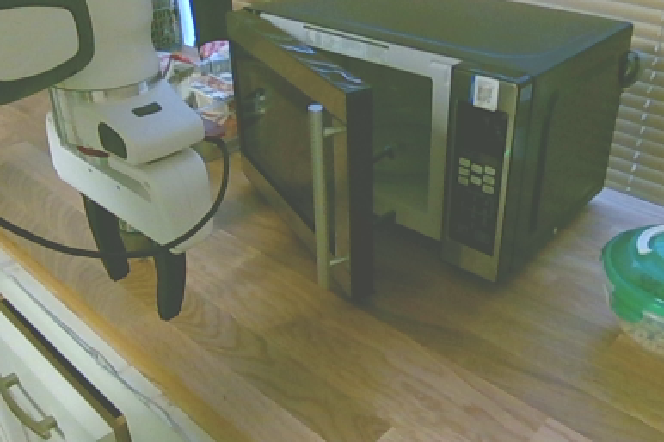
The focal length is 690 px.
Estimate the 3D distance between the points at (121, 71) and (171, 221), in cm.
11.6
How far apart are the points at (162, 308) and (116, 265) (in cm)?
8.9
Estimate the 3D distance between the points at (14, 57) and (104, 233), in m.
0.239
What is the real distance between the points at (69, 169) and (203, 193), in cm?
16.3
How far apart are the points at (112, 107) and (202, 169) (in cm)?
7.8
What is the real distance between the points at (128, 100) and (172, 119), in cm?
3.6
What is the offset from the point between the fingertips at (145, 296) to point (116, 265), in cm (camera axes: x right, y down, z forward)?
-3.2, -2.8, 1.2
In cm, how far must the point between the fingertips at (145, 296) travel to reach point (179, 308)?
4.9
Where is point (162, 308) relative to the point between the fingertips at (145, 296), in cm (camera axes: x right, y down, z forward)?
3.0, 0.5, -4.4
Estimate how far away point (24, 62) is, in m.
0.435
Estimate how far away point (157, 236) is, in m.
0.541
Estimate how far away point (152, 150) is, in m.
0.495
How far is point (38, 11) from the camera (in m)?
0.430
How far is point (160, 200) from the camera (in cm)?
50.6
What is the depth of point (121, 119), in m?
0.501
